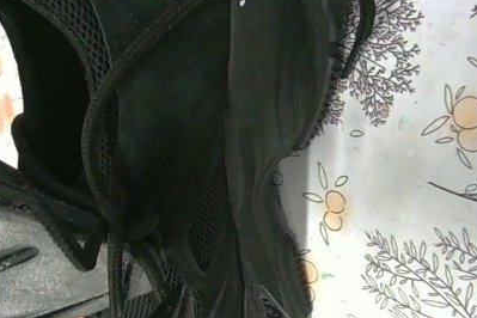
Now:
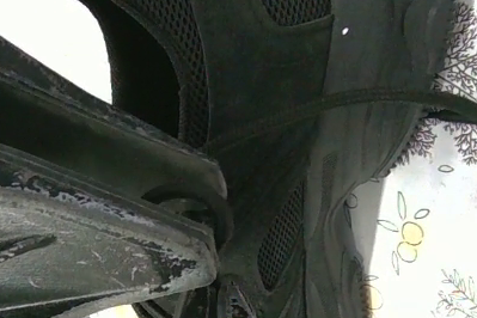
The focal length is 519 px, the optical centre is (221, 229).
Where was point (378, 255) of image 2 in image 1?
[308, 228]
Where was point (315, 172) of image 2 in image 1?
[226, 146]
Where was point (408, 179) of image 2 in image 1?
[325, 149]
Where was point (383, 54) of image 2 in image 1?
[277, 23]
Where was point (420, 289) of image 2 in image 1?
[349, 256]
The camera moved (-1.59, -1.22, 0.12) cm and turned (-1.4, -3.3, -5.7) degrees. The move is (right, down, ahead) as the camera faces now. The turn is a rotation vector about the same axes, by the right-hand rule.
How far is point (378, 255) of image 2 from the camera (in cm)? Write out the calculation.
Match in image 1: (308, 228)
Lens distortion: small
Without the rotation = (308, 228) rotated by (1.4, 3.3, 5.7) degrees = (339, 225)
Disparity in x = 339 - 378 = -39 px
Pixels from centre = 339 - 221 = 118 px
Depth = (focal length * move right - pixels from centre * move ahead) / disparity = (519 * (-1.59) - 118 * 0.12) / (-39) = (-825.21 - 14.16) / (-39) = -839.37 / (-39) = 21.5 cm
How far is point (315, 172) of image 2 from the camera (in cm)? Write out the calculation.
Match in image 1: (226, 146)
Lens distortion: small
Without the rotation = (226, 146) rotated by (1.4, 3.3, 5.7) degrees = (265, 135)
Disparity in x = 265 - 315 = -50 px
Pixels from centre = 265 - 221 = 44 px
Depth = (focal length * move right - pixels from centre * move ahead) / disparity = (519 * (-1.59) - 44 * 0.12) / (-50) = (-825.21 - 5.28) / (-50) = -830.49 / (-50) = 16.6 cm
